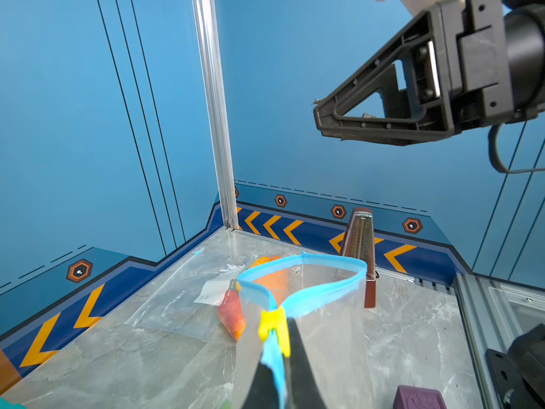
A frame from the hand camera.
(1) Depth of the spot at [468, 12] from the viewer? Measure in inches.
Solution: 4.6 in.
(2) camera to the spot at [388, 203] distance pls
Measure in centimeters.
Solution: 60.6 cm.
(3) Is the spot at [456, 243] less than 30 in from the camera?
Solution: Yes.
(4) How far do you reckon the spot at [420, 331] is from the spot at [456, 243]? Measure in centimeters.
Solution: 24.8 cm.
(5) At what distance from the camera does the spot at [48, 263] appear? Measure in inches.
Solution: 18.0 in.
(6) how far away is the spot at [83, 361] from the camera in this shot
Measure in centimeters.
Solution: 44.9 cm.
